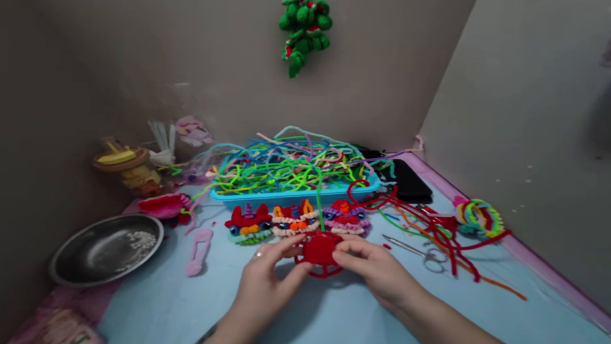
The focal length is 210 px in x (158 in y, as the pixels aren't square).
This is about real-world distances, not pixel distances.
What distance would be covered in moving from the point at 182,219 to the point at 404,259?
1.431ft

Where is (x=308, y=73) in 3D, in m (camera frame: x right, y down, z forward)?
(0.007, -0.340, 0.523)

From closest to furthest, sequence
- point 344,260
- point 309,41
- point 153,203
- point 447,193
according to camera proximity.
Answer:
point 344,260 → point 309,41 → point 153,203 → point 447,193

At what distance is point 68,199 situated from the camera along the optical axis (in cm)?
49.8

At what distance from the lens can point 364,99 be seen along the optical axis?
570 millimetres

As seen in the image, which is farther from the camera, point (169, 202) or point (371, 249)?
point (169, 202)

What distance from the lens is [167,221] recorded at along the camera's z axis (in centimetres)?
45.5

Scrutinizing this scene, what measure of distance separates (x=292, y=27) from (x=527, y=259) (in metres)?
0.651

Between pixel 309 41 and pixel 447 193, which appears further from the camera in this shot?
pixel 447 193

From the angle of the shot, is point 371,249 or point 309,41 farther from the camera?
point 309,41

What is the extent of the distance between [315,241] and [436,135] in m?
0.472

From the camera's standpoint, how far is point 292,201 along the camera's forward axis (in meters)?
0.511

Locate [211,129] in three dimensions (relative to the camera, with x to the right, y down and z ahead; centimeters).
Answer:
(-22.7, -13.6, 49.8)

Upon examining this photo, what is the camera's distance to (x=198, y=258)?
0.375 meters

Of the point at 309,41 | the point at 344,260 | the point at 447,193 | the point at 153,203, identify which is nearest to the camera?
the point at 344,260

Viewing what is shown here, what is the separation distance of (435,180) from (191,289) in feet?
1.939

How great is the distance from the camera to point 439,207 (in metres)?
0.472

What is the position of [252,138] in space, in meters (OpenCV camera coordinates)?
(-0.134, -0.113, 0.521)

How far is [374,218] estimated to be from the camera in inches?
17.56

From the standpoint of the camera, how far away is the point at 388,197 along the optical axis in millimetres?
479

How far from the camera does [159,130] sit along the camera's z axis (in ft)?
1.726

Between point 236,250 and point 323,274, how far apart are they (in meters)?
0.172

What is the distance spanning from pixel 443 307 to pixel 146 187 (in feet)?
1.845
